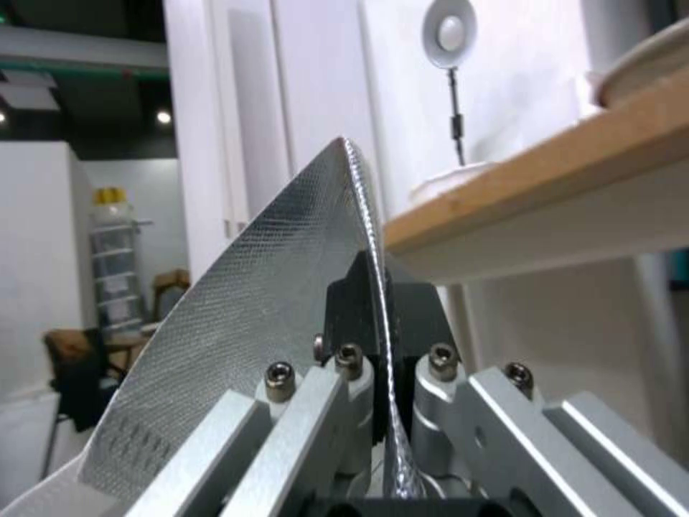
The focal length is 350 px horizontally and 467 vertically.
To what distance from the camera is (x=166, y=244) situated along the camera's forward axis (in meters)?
4.982

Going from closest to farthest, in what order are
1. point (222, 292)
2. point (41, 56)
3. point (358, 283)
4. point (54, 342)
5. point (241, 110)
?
point (358, 283), point (222, 292), point (241, 110), point (54, 342), point (41, 56)

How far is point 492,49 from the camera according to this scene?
3.334 ft

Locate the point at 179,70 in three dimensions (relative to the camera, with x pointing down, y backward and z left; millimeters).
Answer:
(-566, -1374, 665)

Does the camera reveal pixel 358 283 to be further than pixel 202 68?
No

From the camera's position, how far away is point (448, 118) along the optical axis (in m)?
1.193

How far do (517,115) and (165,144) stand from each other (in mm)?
5391

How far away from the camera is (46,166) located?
9.084ft

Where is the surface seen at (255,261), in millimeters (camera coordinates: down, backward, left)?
(0, -171, 44)

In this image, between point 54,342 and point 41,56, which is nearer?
point 54,342

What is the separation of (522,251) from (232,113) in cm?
107.2

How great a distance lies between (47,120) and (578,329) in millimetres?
6182

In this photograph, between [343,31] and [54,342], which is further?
[54,342]

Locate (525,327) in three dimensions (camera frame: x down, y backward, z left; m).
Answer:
(0.146, -1.018, -0.519)

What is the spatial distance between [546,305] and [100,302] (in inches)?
144.53

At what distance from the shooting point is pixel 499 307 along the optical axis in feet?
3.574

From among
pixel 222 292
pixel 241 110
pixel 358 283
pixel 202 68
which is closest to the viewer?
pixel 358 283

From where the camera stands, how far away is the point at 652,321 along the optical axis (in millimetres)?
799

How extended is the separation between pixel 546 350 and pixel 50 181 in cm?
351.0

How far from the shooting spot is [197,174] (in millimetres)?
1322

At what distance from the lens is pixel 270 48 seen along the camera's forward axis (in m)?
1.426

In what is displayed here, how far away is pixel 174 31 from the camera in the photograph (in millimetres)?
1370

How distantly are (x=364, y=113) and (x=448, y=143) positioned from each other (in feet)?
1.619
